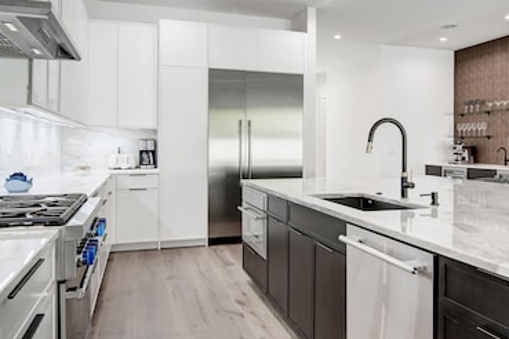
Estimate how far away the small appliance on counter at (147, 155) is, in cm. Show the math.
Opposite edges: (147, 138), (147, 168)
Real size: about 36.0 cm
Apparent size = 168 - 138 = 30 px
Focal length: about 430 px
Depth = focal length * real size / apparent size = 430 * 36.0 / 30 = 516.0 cm
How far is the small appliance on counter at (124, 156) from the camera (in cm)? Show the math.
Opposite edges: (108, 158), (135, 158)
Real size: about 32.0 cm
Apparent size = 135 - 108 = 27 px
Depth = focal length * real size / apparent size = 430 * 32.0 / 27 = 509.6 cm
